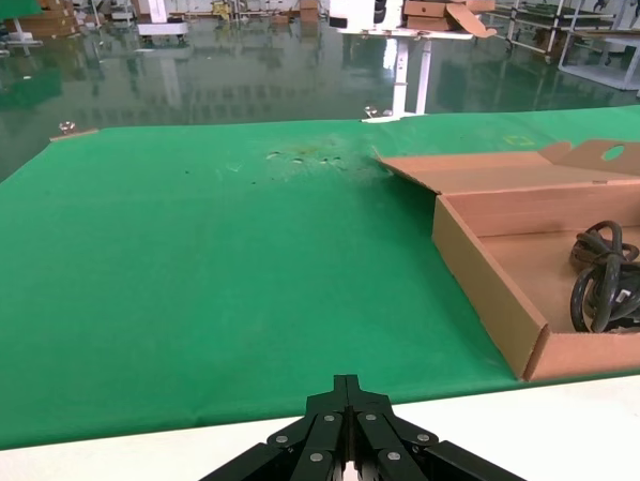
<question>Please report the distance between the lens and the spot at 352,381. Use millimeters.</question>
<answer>141</answer>
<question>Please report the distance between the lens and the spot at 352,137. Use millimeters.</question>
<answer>637</answer>
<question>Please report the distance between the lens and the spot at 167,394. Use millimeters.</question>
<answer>259</answer>
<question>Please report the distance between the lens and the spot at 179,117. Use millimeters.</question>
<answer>2396</answer>
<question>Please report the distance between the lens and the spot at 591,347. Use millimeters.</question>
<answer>258</answer>
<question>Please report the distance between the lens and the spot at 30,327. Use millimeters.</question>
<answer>303</answer>
